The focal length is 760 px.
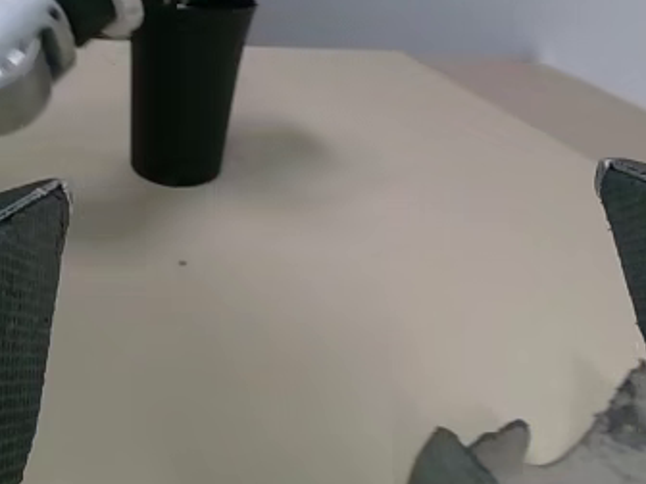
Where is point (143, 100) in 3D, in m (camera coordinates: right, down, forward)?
(-0.107, -0.084, 0.438)

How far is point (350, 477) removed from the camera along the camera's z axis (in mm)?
283

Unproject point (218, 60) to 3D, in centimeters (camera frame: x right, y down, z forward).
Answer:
(-6.1, -10.6, 42.8)

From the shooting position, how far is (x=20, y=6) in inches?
12.27

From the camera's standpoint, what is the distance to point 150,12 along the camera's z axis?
0.399m

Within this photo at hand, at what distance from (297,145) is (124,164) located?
0.439 feet

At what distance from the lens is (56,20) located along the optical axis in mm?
321

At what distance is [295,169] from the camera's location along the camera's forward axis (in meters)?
0.514

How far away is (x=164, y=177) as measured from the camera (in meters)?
0.460

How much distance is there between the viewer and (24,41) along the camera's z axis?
1.021 feet

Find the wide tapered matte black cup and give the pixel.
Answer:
(187, 87)

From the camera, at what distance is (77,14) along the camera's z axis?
32.7 centimetres
